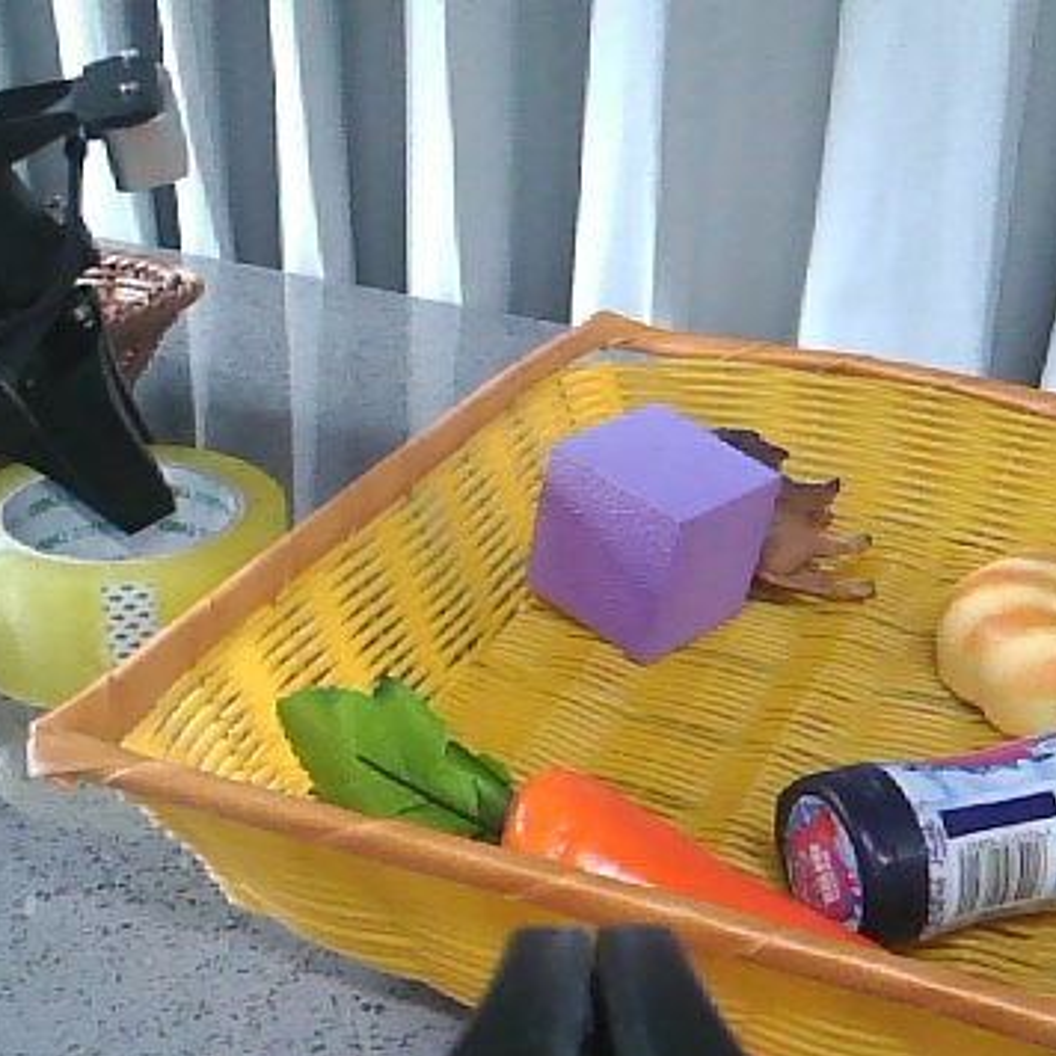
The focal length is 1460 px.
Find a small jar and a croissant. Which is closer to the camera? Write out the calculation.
Small jar: at (906, 852), depth ≈ 36.4 cm
Croissant: at (1018, 630), depth ≈ 47.7 cm
Depths: 36.4 < 47.7
Closer: small jar
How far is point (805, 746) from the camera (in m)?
0.476
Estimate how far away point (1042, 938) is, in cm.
40.0
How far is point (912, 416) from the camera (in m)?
0.601
